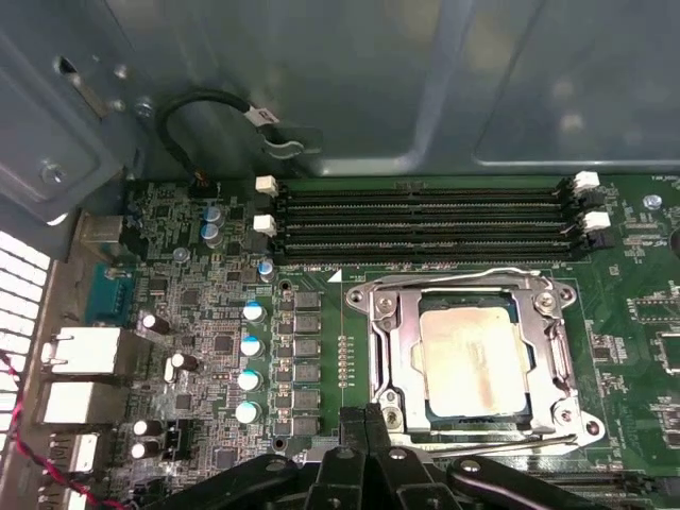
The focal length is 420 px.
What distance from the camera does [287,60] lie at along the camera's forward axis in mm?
148

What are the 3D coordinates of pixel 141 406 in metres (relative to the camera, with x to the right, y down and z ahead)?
(-0.081, 0.061, 0.174)

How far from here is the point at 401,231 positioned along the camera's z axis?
19.9 centimetres

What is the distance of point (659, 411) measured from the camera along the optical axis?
17.1cm

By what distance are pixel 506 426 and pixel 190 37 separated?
182 mm

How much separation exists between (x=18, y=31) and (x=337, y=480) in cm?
13.9

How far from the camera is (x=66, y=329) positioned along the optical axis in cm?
15.6

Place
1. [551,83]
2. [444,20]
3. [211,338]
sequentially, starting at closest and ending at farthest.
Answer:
1. [444,20]
2. [551,83]
3. [211,338]

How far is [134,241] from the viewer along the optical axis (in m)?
0.189

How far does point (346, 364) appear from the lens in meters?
0.178

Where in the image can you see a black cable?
(208, 96)

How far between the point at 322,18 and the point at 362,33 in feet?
0.047

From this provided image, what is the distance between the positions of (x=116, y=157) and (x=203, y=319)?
0.246ft

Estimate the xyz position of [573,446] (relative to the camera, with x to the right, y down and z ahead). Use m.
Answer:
(0.093, 0.074, 0.165)

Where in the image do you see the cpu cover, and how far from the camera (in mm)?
(560, 356), 173 mm

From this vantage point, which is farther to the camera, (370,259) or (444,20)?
(370,259)

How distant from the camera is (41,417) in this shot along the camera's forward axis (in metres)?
0.146

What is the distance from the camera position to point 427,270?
193 mm

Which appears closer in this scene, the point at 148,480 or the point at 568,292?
the point at 148,480
